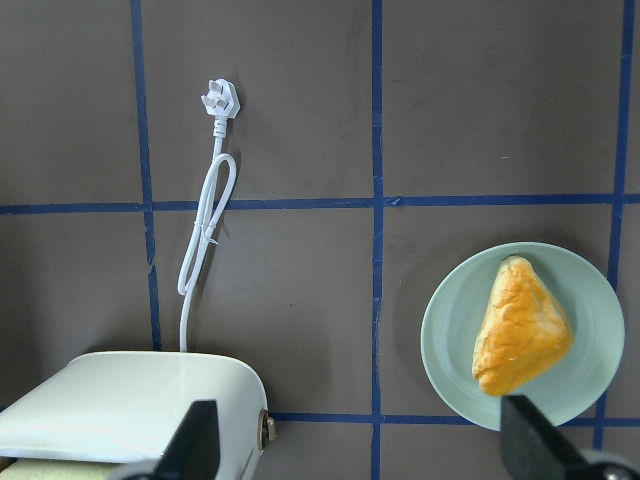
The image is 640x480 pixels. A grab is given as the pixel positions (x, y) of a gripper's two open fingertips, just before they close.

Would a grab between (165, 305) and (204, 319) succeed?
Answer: No

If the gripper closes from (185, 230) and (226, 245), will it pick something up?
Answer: Yes

